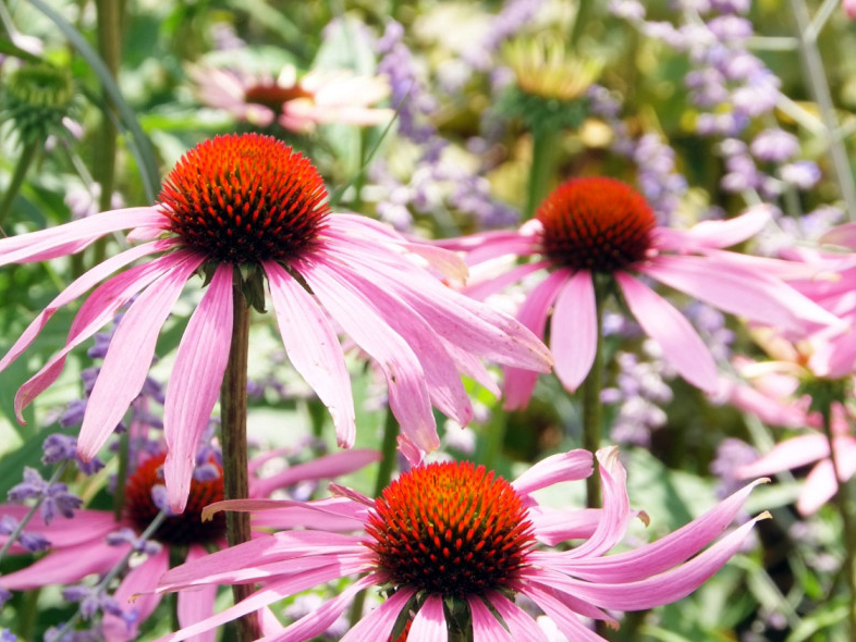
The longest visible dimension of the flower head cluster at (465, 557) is 101 millimetres.
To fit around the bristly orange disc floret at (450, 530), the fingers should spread 29 millimetres.
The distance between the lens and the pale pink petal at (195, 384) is 281 millimetres.
